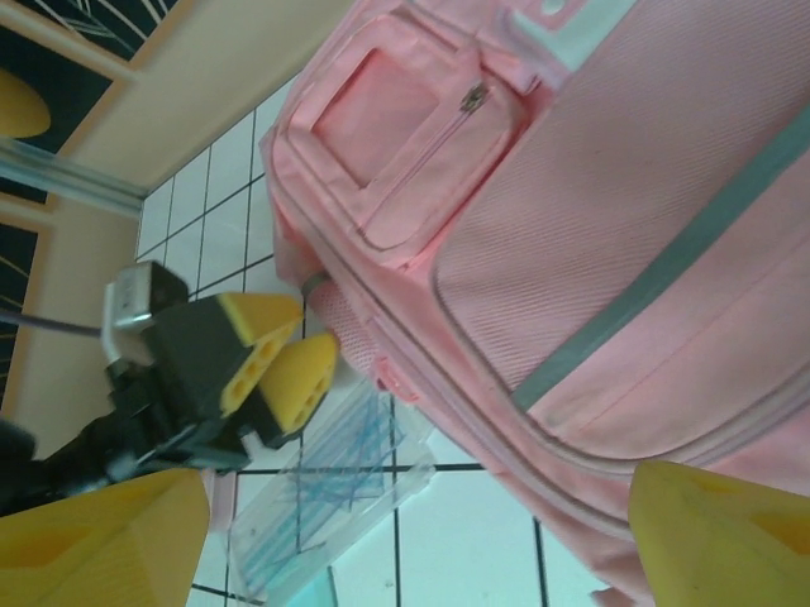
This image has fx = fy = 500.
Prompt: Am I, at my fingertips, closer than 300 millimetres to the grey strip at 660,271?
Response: yes

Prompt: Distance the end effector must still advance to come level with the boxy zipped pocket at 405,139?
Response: About 22.8 centimetres, forward only.

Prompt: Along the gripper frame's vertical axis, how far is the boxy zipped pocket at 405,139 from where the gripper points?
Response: Go 3.2 centimetres up.

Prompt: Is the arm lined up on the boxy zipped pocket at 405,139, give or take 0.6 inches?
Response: no

